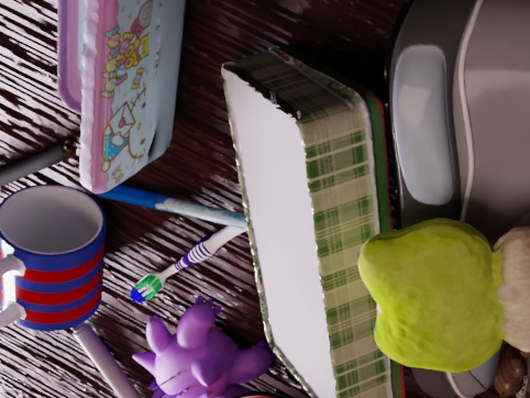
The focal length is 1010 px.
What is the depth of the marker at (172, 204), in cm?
66.8
